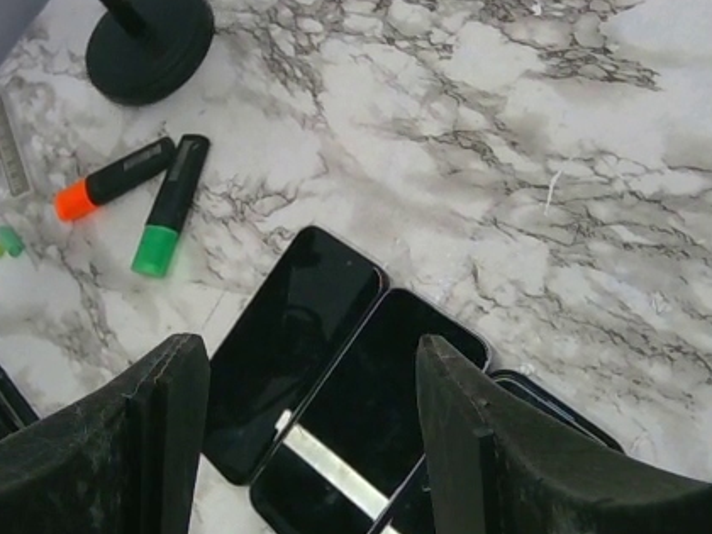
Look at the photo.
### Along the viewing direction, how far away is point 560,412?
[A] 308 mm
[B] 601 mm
[A]

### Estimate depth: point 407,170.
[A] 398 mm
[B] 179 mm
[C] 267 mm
[A]

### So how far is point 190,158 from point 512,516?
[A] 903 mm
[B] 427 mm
[B]

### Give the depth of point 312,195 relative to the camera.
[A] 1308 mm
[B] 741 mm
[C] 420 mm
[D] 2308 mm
[C]

